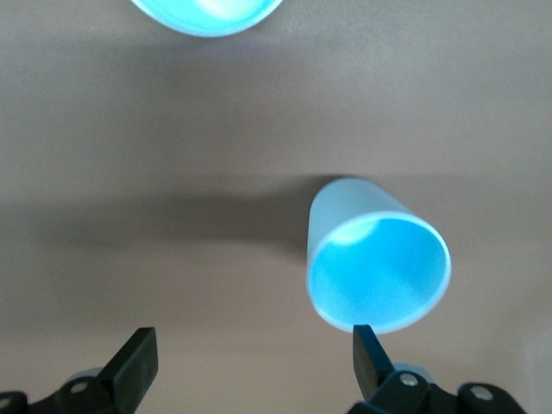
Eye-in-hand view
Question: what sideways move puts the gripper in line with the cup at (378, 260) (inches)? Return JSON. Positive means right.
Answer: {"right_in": 3.3}

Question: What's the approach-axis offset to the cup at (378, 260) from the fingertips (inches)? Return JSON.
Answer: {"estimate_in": 3.1}

